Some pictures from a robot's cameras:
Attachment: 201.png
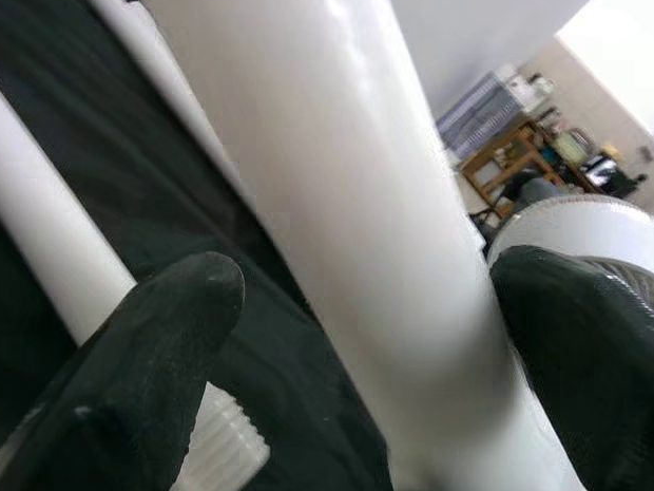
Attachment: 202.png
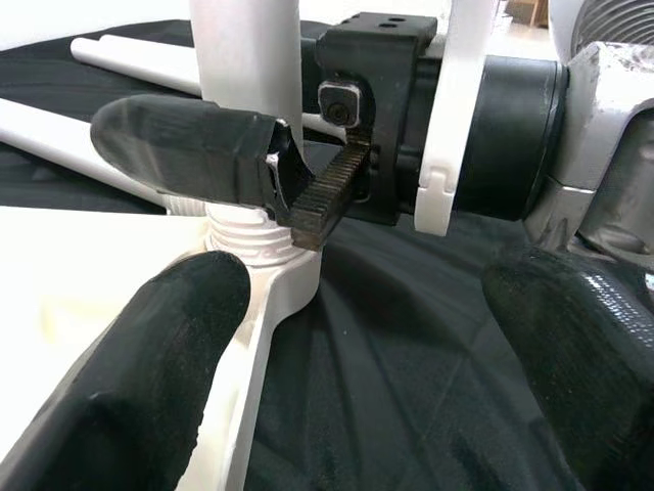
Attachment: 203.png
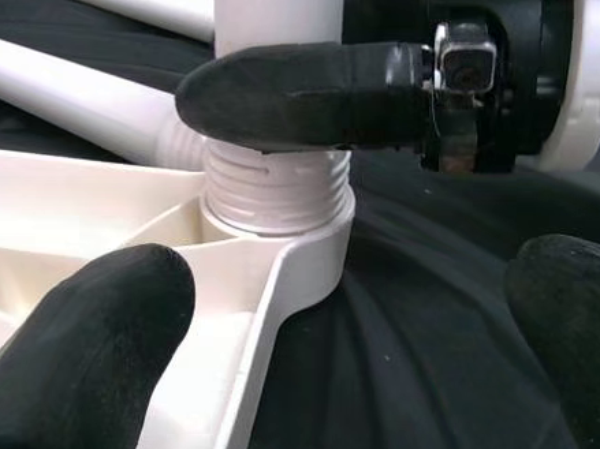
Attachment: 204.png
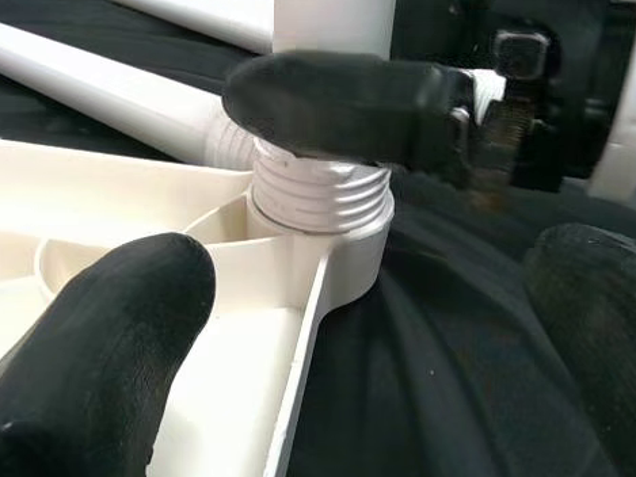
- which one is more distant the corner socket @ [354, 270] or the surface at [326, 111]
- the corner socket @ [354, 270]
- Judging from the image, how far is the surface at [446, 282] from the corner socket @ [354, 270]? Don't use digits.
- two inches
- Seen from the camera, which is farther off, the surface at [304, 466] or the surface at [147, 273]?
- the surface at [304, 466]
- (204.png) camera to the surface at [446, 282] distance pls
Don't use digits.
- ten inches
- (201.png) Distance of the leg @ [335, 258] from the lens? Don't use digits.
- three inches
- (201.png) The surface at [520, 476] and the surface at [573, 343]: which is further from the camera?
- the surface at [520, 476]
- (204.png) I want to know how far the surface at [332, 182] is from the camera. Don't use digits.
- seven inches
